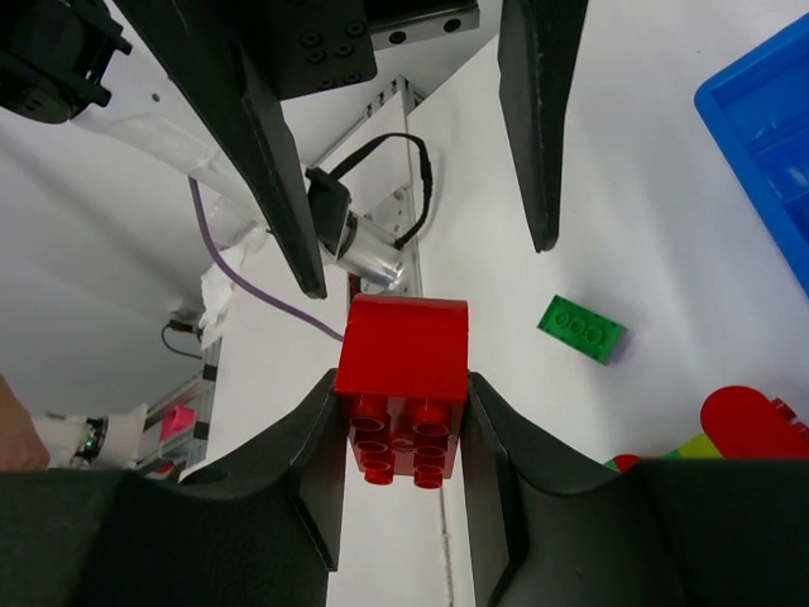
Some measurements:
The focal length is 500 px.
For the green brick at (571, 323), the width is 3.1cm.
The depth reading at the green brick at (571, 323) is 38.2cm.
